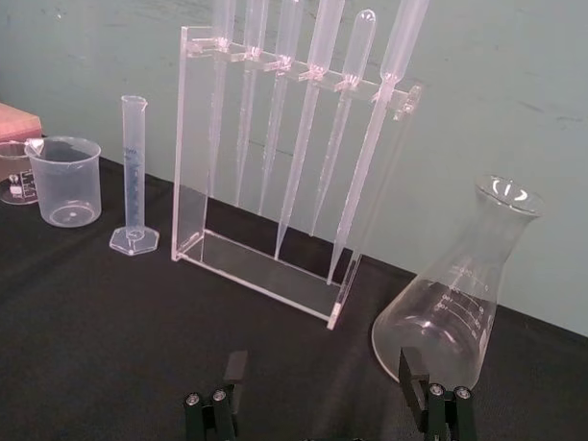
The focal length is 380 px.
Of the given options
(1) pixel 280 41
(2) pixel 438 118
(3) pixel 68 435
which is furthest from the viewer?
(2) pixel 438 118

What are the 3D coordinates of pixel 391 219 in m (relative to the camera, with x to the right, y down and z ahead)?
(0.168, -0.002, 0.650)

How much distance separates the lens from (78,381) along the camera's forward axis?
232 millimetres

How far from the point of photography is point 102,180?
431mm

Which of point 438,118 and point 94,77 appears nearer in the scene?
point 438,118

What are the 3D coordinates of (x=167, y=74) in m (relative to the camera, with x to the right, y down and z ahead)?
(-0.230, -0.267, 0.698)

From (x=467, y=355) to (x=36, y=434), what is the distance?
0.853ft

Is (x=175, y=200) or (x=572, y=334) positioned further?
(x=572, y=334)

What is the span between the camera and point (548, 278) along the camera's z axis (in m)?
0.597

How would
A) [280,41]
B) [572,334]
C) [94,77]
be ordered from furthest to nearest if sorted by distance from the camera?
[94,77] > [572,334] > [280,41]

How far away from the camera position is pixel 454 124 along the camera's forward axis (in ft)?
1.801

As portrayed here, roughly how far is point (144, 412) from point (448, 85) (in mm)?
531

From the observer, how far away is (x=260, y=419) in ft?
0.764

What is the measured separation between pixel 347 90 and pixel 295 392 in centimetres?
20.2

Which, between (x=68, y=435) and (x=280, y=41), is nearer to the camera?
(x=68, y=435)

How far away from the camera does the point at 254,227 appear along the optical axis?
40.9 cm

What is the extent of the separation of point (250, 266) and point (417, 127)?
0.367 m

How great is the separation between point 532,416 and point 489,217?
0.169 meters

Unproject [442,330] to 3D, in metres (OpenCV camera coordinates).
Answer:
(0.099, 0.073, 0.248)

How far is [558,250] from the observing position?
1.877 ft

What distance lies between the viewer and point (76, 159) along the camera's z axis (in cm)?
36.0

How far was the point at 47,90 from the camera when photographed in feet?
2.709

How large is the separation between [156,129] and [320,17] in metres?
0.615
